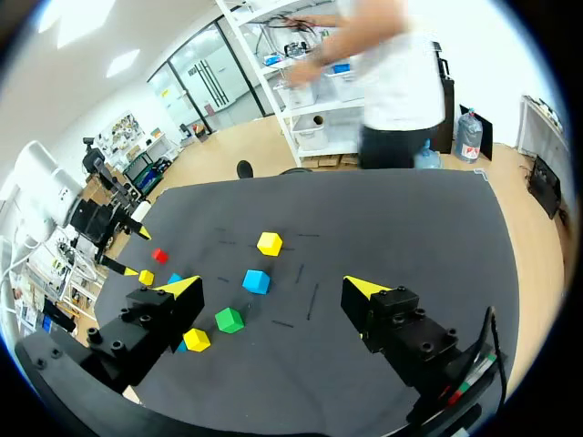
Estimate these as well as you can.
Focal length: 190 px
With the spot at <280, 61> set to zero depth, the spot at <205, 80> sits at 188.2 centimeters.
The image puts the spot at <198, 259> at a depth of 41.0 centimeters.
The estimated distance from the spot at <255, 307> to the spot at <338, 262> is 15.1 centimeters.
Going straight from the spot at <205, 80> to the spot at <156, 158> covers 219.8 centimeters.
By my estimate, the spot at <254, 351> is 23.0 centimeters from the camera.
The spot at <280, 61> lies at a distance from the spot at <254, 351> of about 158.4 centimeters.
